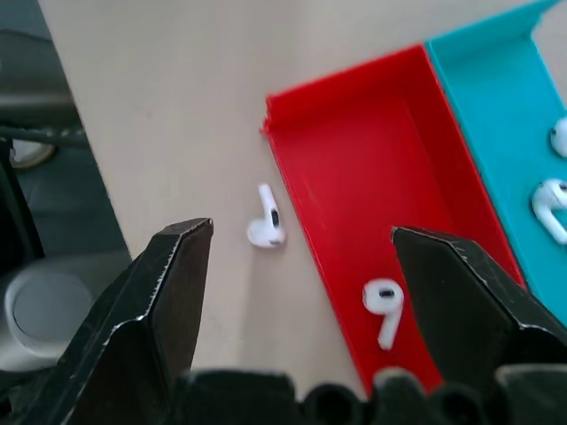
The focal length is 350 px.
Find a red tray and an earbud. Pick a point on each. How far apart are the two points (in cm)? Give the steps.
Red tray: at (368, 148), depth: about 16.6 cm
Earbud: at (550, 197), depth: about 15.7 cm
Offset in the image plane: about 8.4 cm
Depth offset = 16.6 - 15.7 = 0.9 cm
Distance = sqrt(offset in the image plane^2 + depth offset^2) = sqrt(8.4^2 + 0.9^2) = 8.4 cm
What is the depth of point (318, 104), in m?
0.168
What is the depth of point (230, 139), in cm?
16.9
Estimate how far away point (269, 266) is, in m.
0.163
